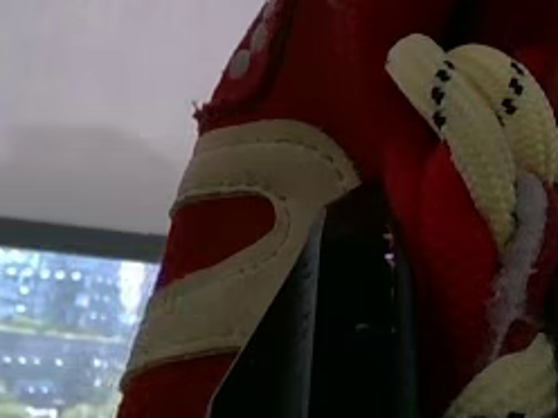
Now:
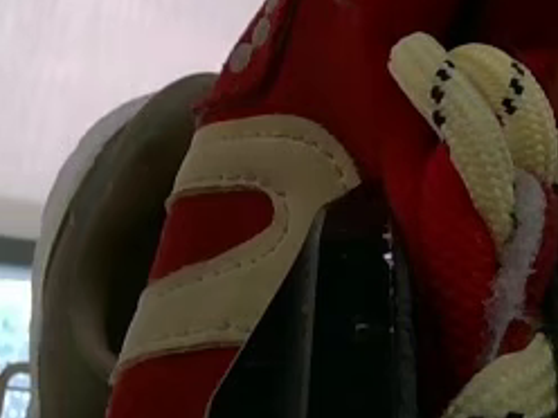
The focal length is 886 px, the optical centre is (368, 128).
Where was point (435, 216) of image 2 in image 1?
on the gripper
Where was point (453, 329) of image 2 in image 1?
on the gripper
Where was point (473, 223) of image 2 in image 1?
on the gripper
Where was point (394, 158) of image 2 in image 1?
on the gripper
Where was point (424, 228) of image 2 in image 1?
on the gripper
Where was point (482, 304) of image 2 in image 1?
on the gripper
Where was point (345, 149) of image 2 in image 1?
on the gripper
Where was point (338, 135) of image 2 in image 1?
on the gripper
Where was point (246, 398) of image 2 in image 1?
on the gripper
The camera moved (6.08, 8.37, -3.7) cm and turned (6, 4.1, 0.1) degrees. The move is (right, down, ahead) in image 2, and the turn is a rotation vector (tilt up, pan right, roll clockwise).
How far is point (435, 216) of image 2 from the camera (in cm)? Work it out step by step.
Match in image 1: it moves with the camera, so can't triangulate
Depth ≈ 7.3 cm
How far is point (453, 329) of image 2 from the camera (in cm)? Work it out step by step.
Match in image 1: it moves with the camera, so can't triangulate
Depth ≈ 6.8 cm
